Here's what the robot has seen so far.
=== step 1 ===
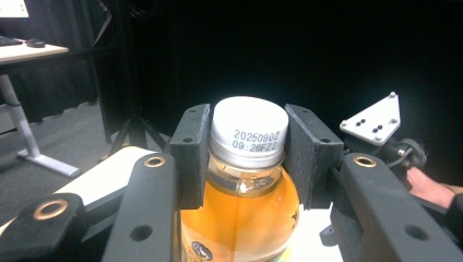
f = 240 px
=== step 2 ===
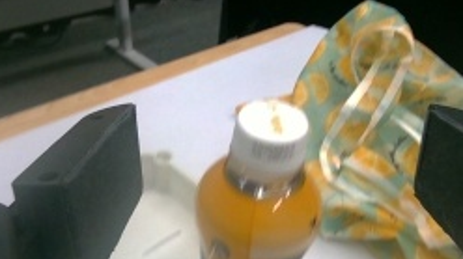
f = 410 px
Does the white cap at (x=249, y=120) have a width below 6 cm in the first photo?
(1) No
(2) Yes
(2) Yes
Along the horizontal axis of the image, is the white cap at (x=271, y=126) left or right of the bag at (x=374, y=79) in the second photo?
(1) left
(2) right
(1) left
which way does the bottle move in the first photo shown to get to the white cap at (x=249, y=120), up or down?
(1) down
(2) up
(2) up
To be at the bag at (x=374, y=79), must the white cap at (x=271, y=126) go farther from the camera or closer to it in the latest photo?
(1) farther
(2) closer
(1) farther
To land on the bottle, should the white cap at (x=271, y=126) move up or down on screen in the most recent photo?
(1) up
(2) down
(2) down
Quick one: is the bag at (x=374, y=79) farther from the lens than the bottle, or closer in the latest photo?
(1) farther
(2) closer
(1) farther
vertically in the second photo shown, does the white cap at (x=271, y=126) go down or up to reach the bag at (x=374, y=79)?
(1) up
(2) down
(1) up
